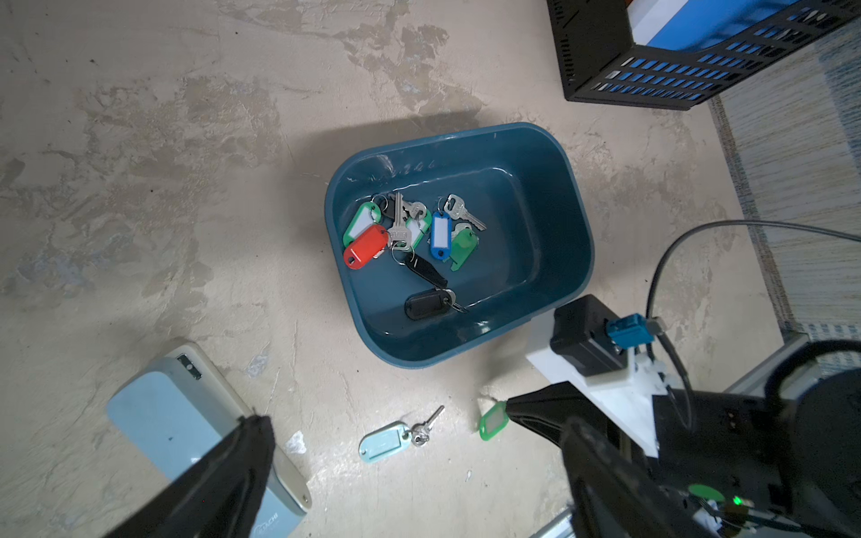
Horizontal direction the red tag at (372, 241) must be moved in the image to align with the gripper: right.
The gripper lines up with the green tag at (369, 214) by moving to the left.
